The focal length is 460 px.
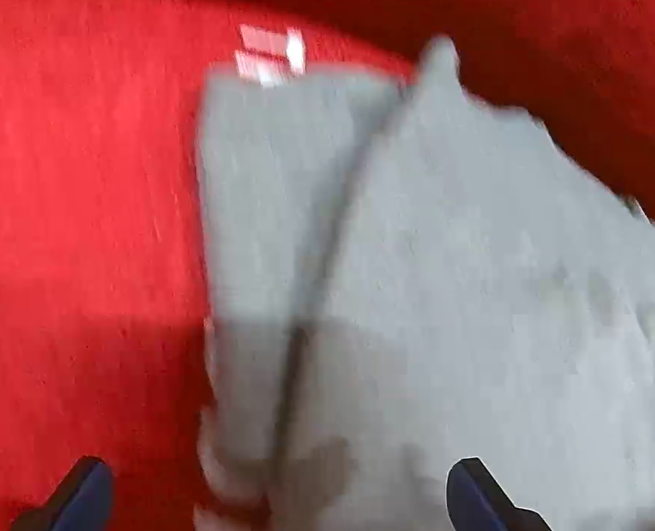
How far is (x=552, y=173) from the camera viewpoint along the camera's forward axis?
0.257m

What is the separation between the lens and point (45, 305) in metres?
0.154

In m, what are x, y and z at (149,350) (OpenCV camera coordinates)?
(-0.069, 0.032, 0.169)

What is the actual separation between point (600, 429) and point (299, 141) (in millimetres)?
216

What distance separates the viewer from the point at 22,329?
0.148 m

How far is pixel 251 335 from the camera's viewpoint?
17.1 cm

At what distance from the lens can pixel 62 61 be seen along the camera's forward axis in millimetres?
174

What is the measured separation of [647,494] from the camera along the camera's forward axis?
22.1 centimetres

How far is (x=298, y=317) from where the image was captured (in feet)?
0.589

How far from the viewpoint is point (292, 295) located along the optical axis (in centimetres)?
18.1

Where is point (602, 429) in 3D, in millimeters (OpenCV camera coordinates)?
(156, 83, 214)

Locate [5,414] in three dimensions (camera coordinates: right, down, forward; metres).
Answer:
(-0.121, 0.053, 0.138)

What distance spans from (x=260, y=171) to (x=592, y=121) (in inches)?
9.17

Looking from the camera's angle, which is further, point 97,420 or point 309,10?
point 309,10

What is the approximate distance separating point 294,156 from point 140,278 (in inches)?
3.28

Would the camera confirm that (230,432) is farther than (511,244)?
No

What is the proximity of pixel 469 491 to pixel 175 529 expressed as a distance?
0.120 meters

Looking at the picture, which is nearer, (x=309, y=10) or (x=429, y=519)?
(x=429, y=519)

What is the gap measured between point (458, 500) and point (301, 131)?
16.1cm

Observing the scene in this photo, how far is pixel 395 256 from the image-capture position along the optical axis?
191 mm

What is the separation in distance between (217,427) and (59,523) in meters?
0.091
